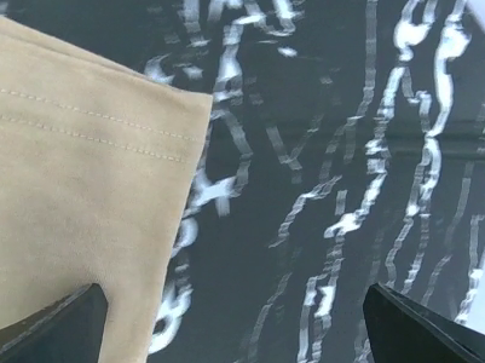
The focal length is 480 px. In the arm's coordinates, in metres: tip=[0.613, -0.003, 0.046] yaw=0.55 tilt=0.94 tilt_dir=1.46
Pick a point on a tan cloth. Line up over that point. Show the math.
Tan cloth: at (18, 167)
Spot straight below the gripper: (175, 275)
Error right in the image ≈ -0.053 m
Error up in the image ≈ 0.040 m
Image right, in the arm's axes = (cos(yaw), sin(yaw)) = (cos(0.55), sin(0.55)) = (0.853, 0.523)
Image up, in the arm's axes = (-sin(yaw), cos(yaw)) = (-0.523, 0.853)
Move = error right × image right + error up × image up = -0.053 × (0.853, 0.523) + 0.040 × (-0.523, 0.853) = (-0.066, 0.006) m
New position = tip + move = (0.613, -0.003) + (-0.066, 0.006) = (0.547, 0.003) m
Length of the move = √((-0.066)² + 0.006²) = 0.066 m
Lined up before the move (within 0.02 m)? 0.066 ≥ 0.02, so no
